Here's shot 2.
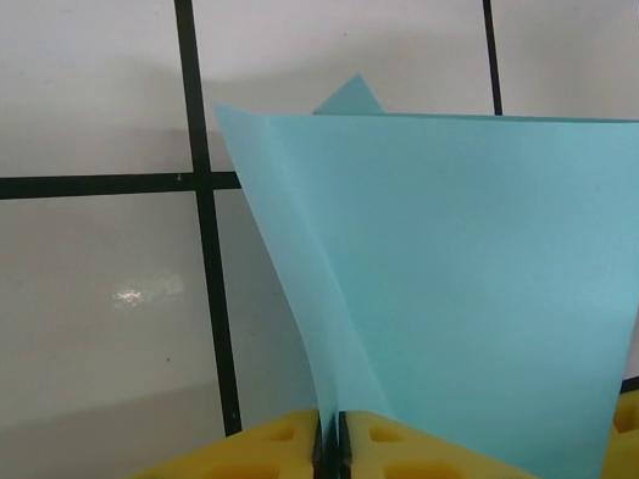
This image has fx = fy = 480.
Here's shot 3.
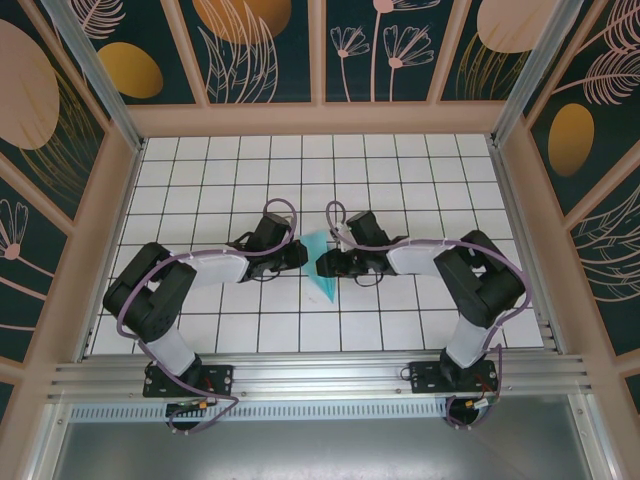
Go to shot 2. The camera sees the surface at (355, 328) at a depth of 11.1 cm.
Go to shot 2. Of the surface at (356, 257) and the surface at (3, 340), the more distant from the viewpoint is the surface at (356, 257).
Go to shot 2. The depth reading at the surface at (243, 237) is 11.1 cm.
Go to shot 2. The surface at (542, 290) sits 10.3 cm from the camera.
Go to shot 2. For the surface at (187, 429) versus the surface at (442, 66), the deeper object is the surface at (442, 66).
